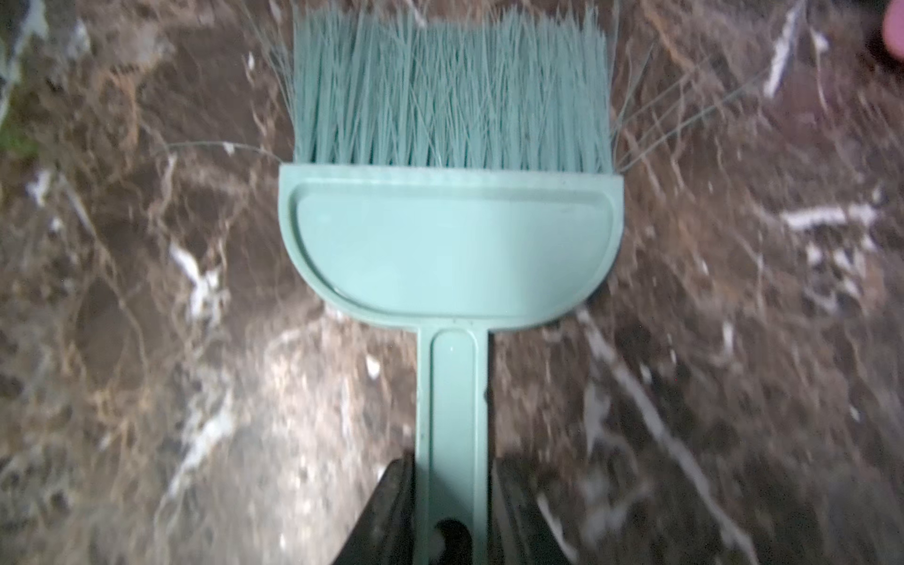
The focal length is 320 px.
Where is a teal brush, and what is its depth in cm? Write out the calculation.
Location: (453, 198)
Edges: (315, 290), (603, 277)
Size in the image = sqrt((603 - 315)^2 + (290 - 277)^2) = 288 px
True size ≈ 10.1 cm
Depth = focal length * true size / size in the image = 320 * 10.1 / 288 = 11.2 cm
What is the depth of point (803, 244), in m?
0.122
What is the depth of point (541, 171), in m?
0.120
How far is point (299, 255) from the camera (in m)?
0.109
